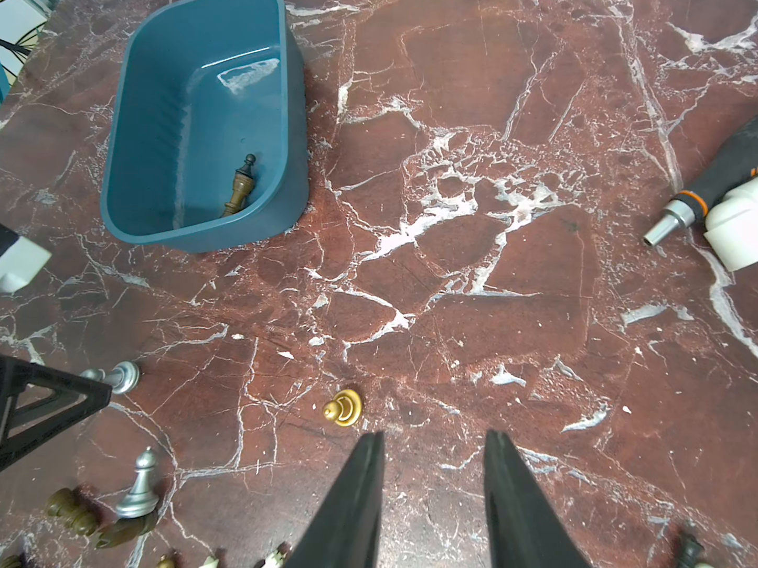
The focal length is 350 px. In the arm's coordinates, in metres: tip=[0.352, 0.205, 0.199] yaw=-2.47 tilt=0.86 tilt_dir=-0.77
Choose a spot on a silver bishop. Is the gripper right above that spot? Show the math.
Silver bishop: at (138, 484)
Going straight down, the gripper lands at: (465, 420)
Error right in the image ≈ -0.248 m
Error up in the image ≈ -0.045 m
Image right, in the arm's axes = (cos(yaw), sin(yaw)) = (cos(-2.47), sin(-2.47)) = (-0.783, -0.622)
Image up, in the arm's axes = (-sin(yaw), cos(yaw)) = (0.622, -0.783)
Move = error right * image right + error up * image up = -0.248 * (-0.783, -0.622) + (-0.045) * (0.622, -0.783) = (0.166, 0.189) m
New position = tip + move = (0.352, 0.205) + (0.166, 0.189) = (0.518, 0.394) m
Distance to move = sqrt(0.166^2 + 0.189^2) = 0.252 m
Lined up (within 0.02 m)? 0.252 >= 0.02, so no
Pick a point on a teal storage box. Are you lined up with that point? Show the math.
Teal storage box: at (297, 155)
Going straight down, the gripper lands at: (465, 420)
Error right in the image ≈ -0.136 m
Error up in the image ≈ 0.194 m
Image right, in the arm's axes = (cos(yaw), sin(yaw)) = (cos(-2.47), sin(-2.47)) = (-0.783, -0.622)
Image up, in the arm's axes = (-sin(yaw), cos(yaw)) = (0.622, -0.783)
Move = error right * image right + error up * image up = -0.136 * (-0.783, -0.622) + 0.194 * (0.622, -0.783) = (0.227, -0.067) m
New position = tip + move = (0.352, 0.205) + (0.227, -0.067) = (0.579, 0.138) m
Distance to move = sqrt(0.227^2 + (-0.067)^2) = 0.237 m
Lined up (within 0.02 m)? 0.237 >= 0.02, so no
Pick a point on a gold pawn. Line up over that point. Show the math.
Gold pawn: at (343, 407)
Going straight down, the gripper lands at: (465, 420)
Error right in the image ≈ -0.090 m
Error up in the image ≈ 0.008 m
Image right, in the arm's axes = (cos(yaw), sin(yaw)) = (cos(-2.47), sin(-2.47)) = (-0.783, -0.622)
Image up, in the arm's axes = (-sin(yaw), cos(yaw)) = (0.622, -0.783)
Move = error right * image right + error up * image up = -0.090 * (-0.783, -0.622) + 0.008 * (0.622, -0.783) = (0.075, 0.050) m
New position = tip + move = (0.352, 0.205) + (0.075, 0.050) = (0.427, 0.255) m
Distance to move = sqrt(0.075^2 + 0.050^2) = 0.090 m
Lined up already (within 0.02 m)? 0.090 >= 0.02, so no
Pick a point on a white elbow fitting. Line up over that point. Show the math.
White elbow fitting: at (755, 217)
Going straight down, the gripper lands at: (465, 420)
Error right in the image ≈ 0.206 m
Error up in the image ≈ 0.125 m
Image right, in the arm's axes = (cos(yaw), sin(yaw)) = (cos(-2.47), sin(-2.47)) = (-0.783, -0.622)
Image up, in the arm's axes = (-sin(yaw), cos(yaw)) = (0.622, -0.783)
Move = error right * image right + error up * image up = 0.206 * (-0.783, -0.622) + 0.125 * (0.622, -0.783) = (-0.084, -0.226) m
New position = tip + move = (0.352, 0.205) + (-0.084, -0.226) = (0.268, -0.021) m
Distance to move = sqrt((-0.084)^2 + (-0.226)^2) = 0.241 m
Lined up already (within 0.02 m)? 0.241 >= 0.02, so no
